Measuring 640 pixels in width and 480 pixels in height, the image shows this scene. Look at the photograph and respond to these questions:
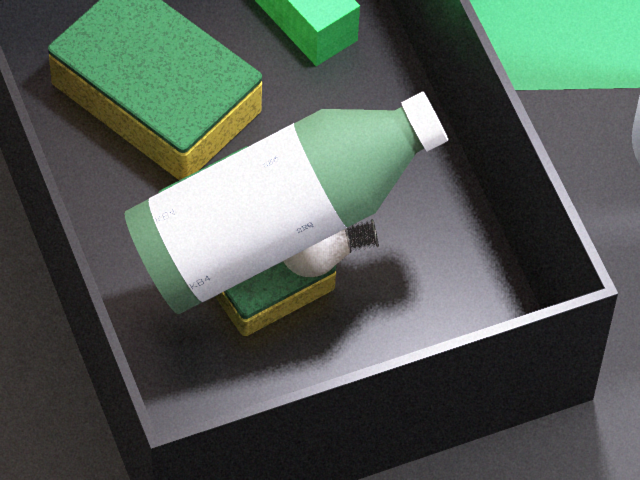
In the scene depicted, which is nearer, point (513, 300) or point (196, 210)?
point (196, 210)

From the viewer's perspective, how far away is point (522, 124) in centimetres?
153.4

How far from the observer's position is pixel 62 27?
1.702 metres

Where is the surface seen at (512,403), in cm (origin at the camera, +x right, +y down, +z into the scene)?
(10.6, 9.0, 154.7)

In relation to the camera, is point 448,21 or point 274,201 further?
point 448,21

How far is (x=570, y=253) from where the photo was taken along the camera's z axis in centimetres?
152.2

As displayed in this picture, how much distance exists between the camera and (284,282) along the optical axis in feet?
5.195

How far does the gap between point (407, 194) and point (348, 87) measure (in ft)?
0.270

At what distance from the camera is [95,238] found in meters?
1.626

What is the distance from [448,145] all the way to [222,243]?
0.684ft

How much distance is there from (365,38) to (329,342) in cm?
21.1

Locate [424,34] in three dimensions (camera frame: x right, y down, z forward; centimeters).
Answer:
(6.2, -12.2, 166.7)

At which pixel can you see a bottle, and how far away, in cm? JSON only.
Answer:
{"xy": [276, 198], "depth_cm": 150.7}

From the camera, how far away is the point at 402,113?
152.3cm

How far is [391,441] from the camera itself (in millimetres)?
1529

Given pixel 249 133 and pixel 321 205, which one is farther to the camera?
pixel 249 133

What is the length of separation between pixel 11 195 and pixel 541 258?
0.313 meters

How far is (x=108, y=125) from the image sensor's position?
166.2cm
